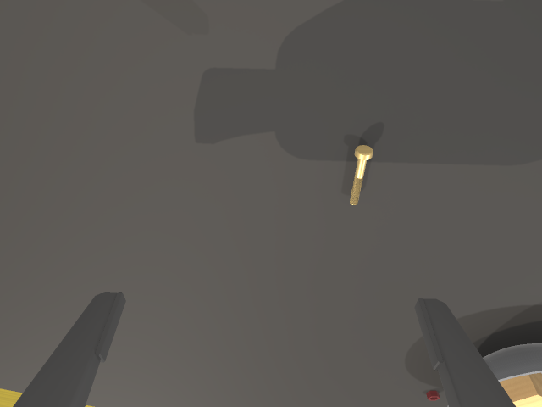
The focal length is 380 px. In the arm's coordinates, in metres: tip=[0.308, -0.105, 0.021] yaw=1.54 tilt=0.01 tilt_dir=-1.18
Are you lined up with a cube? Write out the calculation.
Cube: at (524, 390)
Going straight down, the gripper lands at: (274, 159)
Error right in the picture ~ 0.186 m
Error up in the picture ~ -0.178 m
Picture right, in the arm's axes = (cos(yaw), sin(yaw)) = (cos(1.54), sin(1.54)) = (0.031, 1.000)
Picture up, in the arm's axes = (-sin(yaw), cos(yaw)) = (-1.000, 0.031)
Move = error right * picture right + error up * picture up = 0.186 * (0.031, 1.000) + (-0.178) * (-1.000, 0.031) = (0.184, 0.180) m
Goal = tip + move = (0.308, -0.105) + (0.184, 0.180) = (0.492, 0.075) m
Distance to move = sqrt(0.184**2 + 0.180**2) = 0.257 m
Lined up (within 0.02 m)? 0.257 >= 0.02, so no
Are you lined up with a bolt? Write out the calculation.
Bolt: at (360, 170)
Going straight down, the gripper lands at: (274, 159)
Error right in the picture ~ 0.038 m
Error up in the picture ~ 0.000 m
Picture right, in the arm's axes = (cos(yaw), sin(yaw)) = (cos(1.54), sin(1.54)) = (0.031, 1.000)
Picture up, in the arm's axes = (-sin(yaw), cos(yaw)) = (-1.000, 0.031)
Move = error right * picture right + error up * picture up = 0.038 * (0.031, 1.000) + 0.000 * (-1.000, 0.031) = (0.001, 0.038) m
Goal = tip + move = (0.308, -0.105) + (0.001, 0.038) = (0.309, -0.067) m
Distance to move = sqrt(0.001**2 + 0.038**2) = 0.038 m
Lined up (within 0.02 m)? 0.038 >= 0.02, so no
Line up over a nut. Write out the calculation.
Nut: at (433, 395)
Going straight down, the gripper lands at: (274, 159)
Error right in the picture ~ 0.149 m
Error up in the picture ~ -0.251 m
Picture right, in the arm's axes = (cos(yaw), sin(yaw)) = (cos(1.54), sin(1.54)) = (0.031, 1.000)
Picture up, in the arm's axes = (-sin(yaw), cos(yaw)) = (-1.000, 0.031)
Move = error right * picture right + error up * picture up = 0.149 * (0.031, 1.000) + (-0.251) * (-1.000, 0.031) = (0.256, 0.141) m
Goal = tip + move = (0.308, -0.105) + (0.256, 0.141) = (0.564, 0.036) m
Distance to move = sqrt(0.256**2 + 0.141**2) = 0.292 m
Already lined up (within 0.02 m)? 0.292 >= 0.02, so no
